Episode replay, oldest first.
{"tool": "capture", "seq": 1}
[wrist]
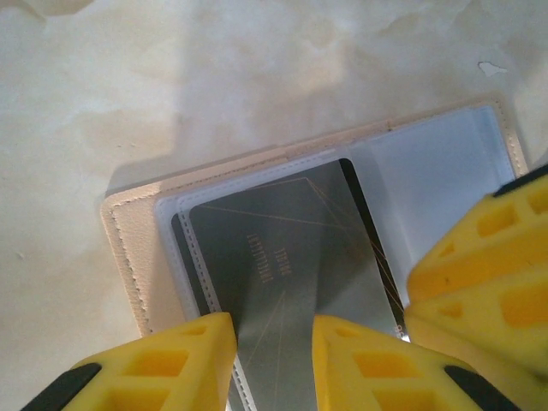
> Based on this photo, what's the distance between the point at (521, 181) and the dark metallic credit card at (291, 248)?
approx. 6.8 centimetres
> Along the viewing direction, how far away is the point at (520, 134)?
approx. 14.9 centimetres
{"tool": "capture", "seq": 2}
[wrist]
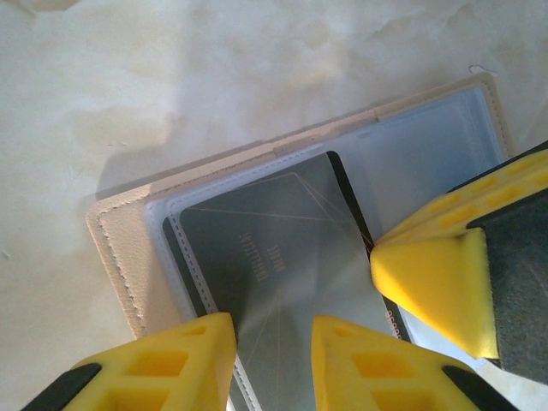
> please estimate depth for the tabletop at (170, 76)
approx. 10.3 centimetres
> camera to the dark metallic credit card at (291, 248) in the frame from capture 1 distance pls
approx. 10.8 centimetres
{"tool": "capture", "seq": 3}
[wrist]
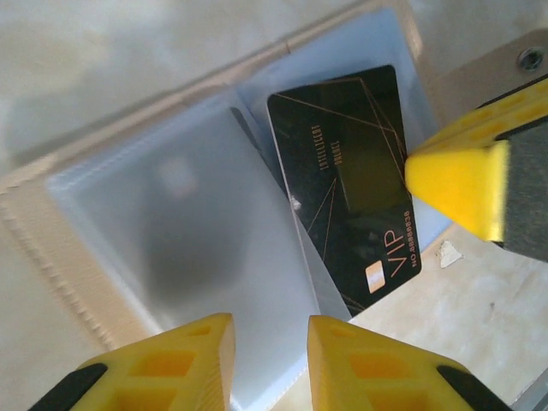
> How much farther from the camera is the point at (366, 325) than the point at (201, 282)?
approx. 3.1 centimetres
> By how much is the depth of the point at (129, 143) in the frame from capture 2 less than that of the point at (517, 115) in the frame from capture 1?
5.1 centimetres
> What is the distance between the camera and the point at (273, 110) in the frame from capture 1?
approx. 11.3 centimetres
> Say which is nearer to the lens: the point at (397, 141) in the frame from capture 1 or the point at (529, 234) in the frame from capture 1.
the point at (529, 234) in the frame from capture 1
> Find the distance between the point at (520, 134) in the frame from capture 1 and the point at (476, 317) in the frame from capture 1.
approx. 12.2 centimetres
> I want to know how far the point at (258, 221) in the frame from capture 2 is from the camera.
approx. 10.6 centimetres
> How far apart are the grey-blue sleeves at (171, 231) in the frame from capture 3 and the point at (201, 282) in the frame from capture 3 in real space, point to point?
approx. 1.9 centimetres
